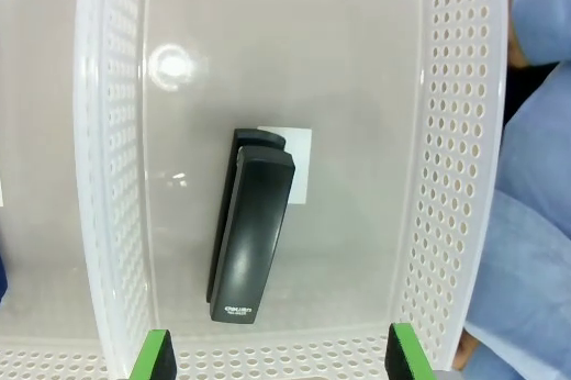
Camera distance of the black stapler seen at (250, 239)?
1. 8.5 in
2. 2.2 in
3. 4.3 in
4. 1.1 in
1
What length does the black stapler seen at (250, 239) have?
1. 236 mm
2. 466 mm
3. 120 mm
3
